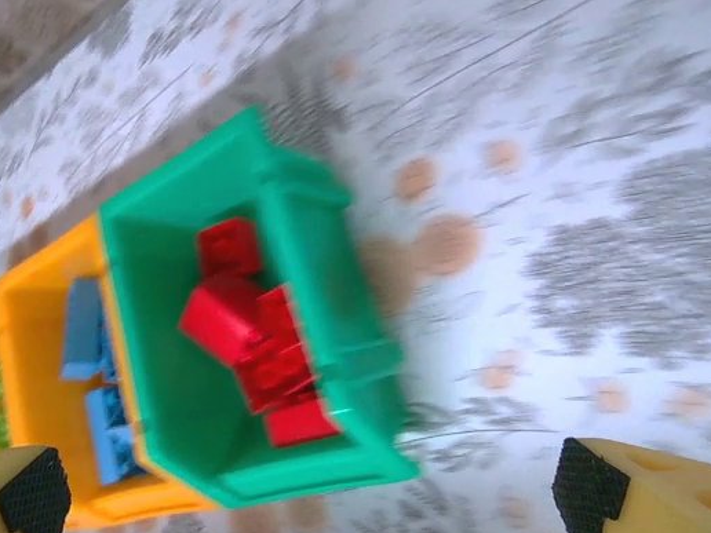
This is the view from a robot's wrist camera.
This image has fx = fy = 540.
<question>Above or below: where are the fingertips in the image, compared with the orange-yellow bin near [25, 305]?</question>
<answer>below</answer>
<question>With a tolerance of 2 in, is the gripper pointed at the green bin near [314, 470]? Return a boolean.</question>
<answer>false</answer>
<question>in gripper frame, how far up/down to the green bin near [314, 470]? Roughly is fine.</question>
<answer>down 13 cm</answer>
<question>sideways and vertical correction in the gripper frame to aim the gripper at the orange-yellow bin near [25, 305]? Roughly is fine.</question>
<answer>left 19 cm and down 11 cm</answer>
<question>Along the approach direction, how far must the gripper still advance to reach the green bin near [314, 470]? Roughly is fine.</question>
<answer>12 cm</answer>
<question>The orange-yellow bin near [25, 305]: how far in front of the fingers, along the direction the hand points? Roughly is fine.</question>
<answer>25 cm</answer>
